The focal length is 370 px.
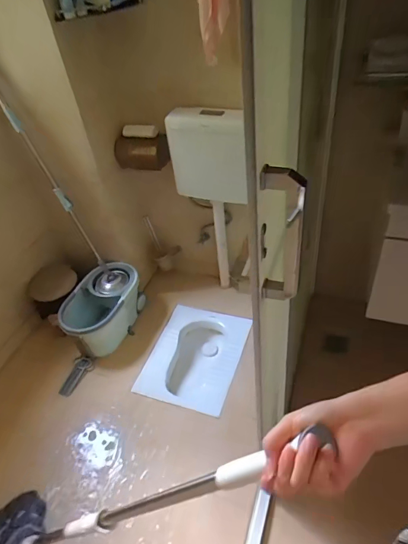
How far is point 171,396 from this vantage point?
1562mm

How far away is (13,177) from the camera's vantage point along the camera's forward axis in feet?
5.008

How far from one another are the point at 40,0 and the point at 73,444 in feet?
5.076

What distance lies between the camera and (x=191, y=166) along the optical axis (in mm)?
1453

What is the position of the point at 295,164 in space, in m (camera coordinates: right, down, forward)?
(0.294, -0.348, 1.185)

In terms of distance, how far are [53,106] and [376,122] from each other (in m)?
1.170

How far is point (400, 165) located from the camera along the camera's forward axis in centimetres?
115.7

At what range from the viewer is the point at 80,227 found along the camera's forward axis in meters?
1.728

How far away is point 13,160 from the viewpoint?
1.489 metres

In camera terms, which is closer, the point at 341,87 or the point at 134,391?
the point at 341,87

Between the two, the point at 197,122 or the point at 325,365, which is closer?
the point at 197,122

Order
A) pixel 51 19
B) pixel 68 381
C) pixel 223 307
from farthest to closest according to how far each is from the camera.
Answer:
pixel 223 307 > pixel 68 381 > pixel 51 19

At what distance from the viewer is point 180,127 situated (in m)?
1.374

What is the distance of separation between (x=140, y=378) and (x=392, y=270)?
3.464ft

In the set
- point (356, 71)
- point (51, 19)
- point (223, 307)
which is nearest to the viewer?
point (356, 71)

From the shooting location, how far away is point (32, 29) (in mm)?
1236

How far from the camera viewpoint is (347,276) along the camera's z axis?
160.3 centimetres

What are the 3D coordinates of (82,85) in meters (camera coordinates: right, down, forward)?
(-0.525, -0.804, 1.583)

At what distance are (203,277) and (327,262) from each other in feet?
2.143

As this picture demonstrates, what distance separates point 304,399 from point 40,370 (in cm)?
120.1

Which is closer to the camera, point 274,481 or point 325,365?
point 274,481

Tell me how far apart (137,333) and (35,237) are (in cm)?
65.2

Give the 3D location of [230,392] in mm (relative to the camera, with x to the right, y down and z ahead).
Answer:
(105, 480, 1488)
